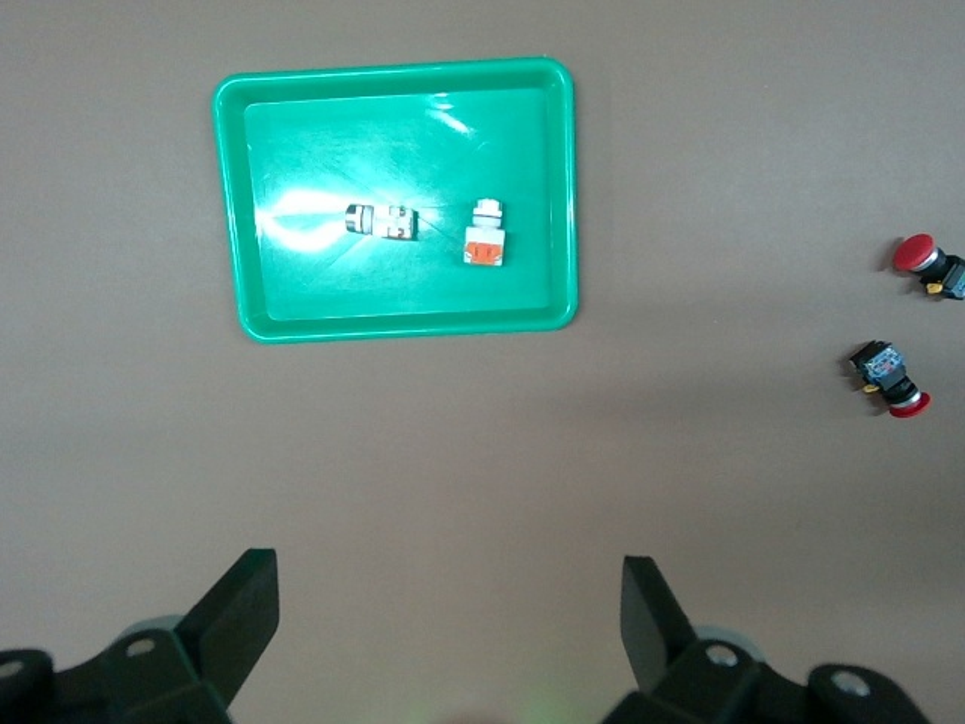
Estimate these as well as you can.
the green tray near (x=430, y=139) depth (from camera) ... 568 mm
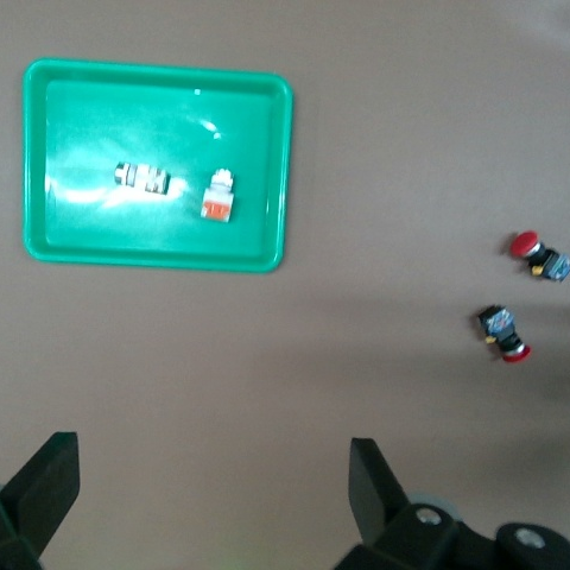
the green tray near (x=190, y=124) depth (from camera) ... 603 mm
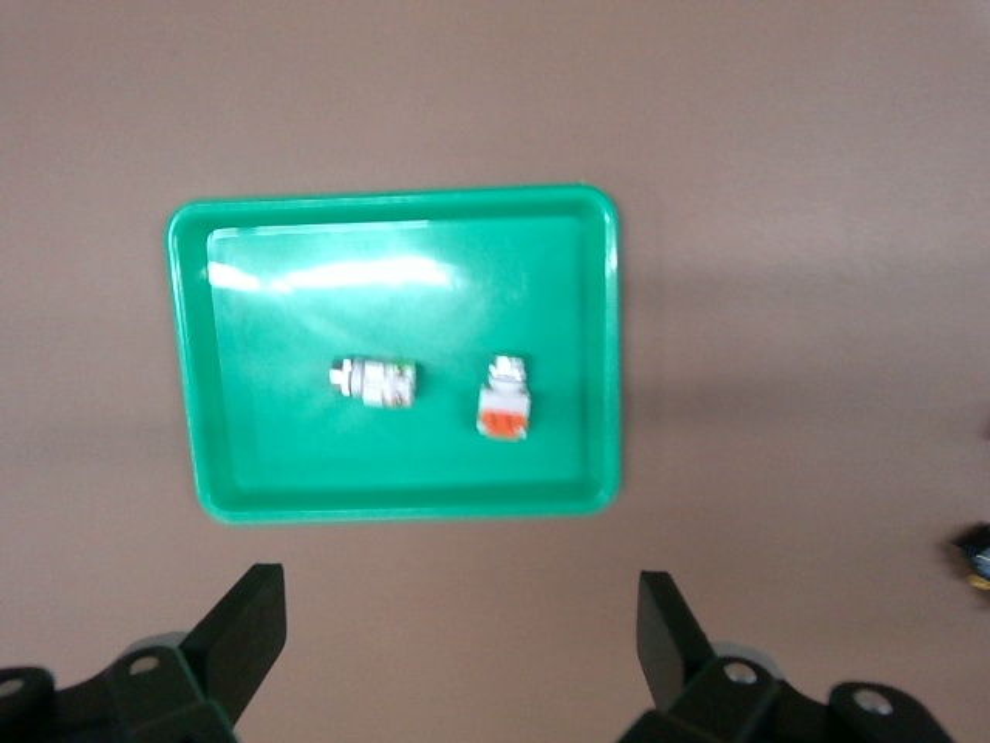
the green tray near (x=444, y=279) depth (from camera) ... 469 mm
